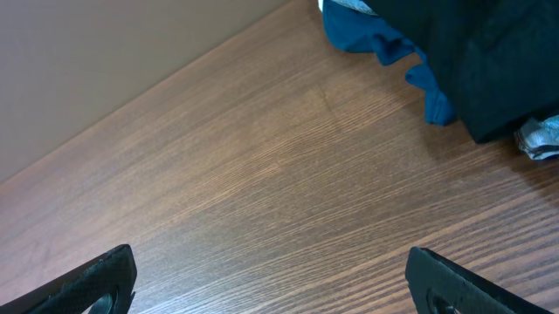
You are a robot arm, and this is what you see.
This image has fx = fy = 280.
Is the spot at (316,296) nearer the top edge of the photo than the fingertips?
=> No.
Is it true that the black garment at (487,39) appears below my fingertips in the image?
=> No.
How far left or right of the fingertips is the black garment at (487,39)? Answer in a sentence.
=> Lining my fingers up with the black garment takes a sideways move of 14.2 centimetres to the right.
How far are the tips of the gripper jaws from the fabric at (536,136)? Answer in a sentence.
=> The distance separating the fabric at (536,136) from the fingertips is 19.2 centimetres.
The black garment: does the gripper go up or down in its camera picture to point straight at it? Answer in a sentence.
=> In this camera frame, the fingers aim at the black garment once they move up.
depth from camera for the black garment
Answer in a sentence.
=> The black garment lies at roughly 19.0 centimetres from the camera.
